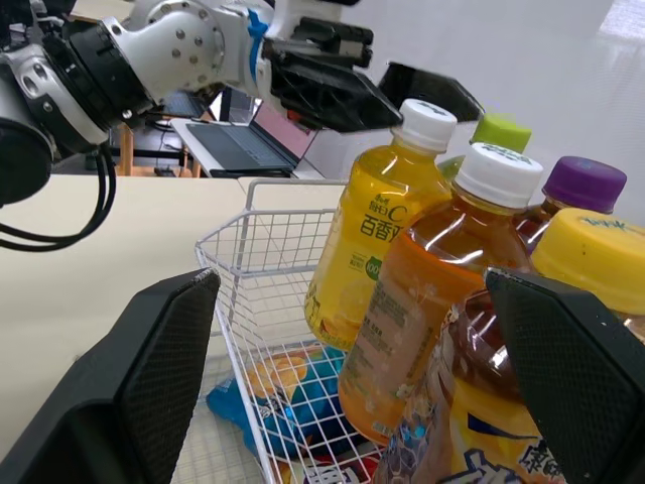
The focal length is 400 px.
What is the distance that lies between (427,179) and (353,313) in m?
0.10

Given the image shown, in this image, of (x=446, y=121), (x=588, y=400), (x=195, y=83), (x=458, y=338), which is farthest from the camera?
(x=195, y=83)

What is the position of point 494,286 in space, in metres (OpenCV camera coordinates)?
(0.045, 0.011, 0.104)

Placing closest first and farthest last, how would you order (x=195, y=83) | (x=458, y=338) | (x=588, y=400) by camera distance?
(x=588, y=400), (x=458, y=338), (x=195, y=83)

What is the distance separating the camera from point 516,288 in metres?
0.09

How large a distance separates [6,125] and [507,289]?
0.28m

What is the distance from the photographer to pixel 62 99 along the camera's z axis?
250 mm

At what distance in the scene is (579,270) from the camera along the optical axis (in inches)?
4.56

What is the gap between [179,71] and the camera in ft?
0.90

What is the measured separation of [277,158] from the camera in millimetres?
1132

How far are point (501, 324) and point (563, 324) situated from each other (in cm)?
2.7

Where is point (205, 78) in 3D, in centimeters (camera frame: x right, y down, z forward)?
(-8.9, -12.3, 29.1)

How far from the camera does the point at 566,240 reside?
117 mm

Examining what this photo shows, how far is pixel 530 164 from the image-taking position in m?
0.17

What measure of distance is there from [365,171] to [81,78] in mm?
195

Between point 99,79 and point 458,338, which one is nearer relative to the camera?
point 458,338

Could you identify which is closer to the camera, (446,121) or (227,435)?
(446,121)

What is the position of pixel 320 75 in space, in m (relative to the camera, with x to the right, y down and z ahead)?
(-0.002, -0.093, 0.216)

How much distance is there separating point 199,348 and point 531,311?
2.86 inches

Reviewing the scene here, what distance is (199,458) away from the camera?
334 mm

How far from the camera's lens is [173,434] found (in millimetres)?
73

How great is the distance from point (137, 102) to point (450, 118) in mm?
211

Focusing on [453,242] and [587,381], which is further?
[453,242]
